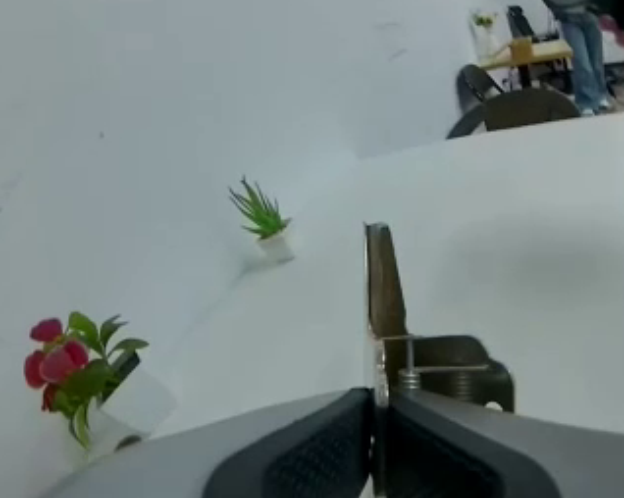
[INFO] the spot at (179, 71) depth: 0.41 metres
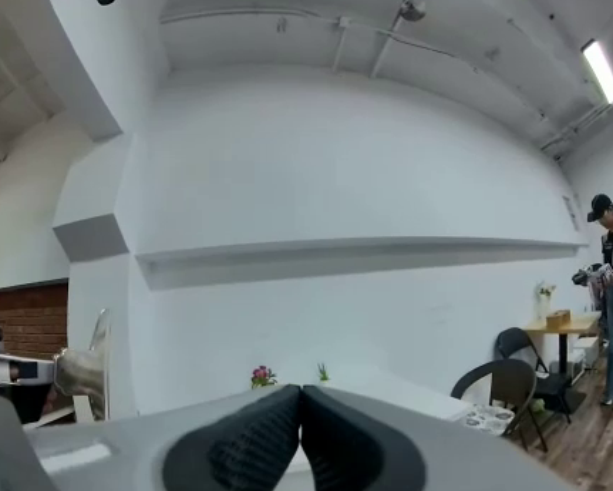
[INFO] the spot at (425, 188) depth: 1.32 metres
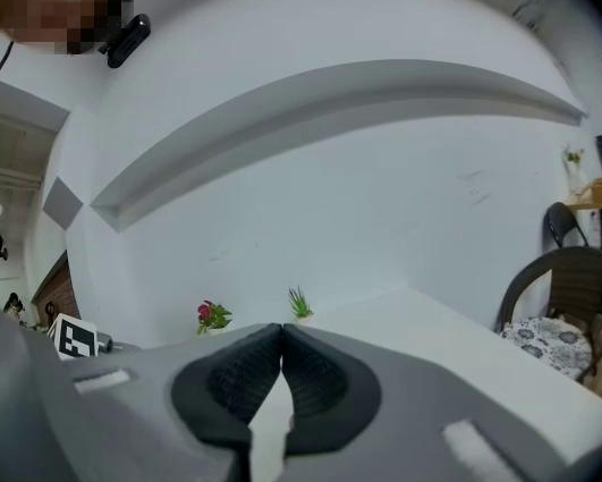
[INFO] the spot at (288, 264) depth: 0.56 metres
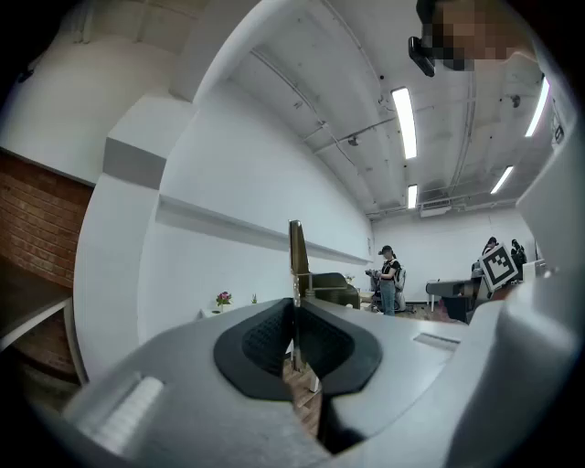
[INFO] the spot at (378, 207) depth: 4.10 metres
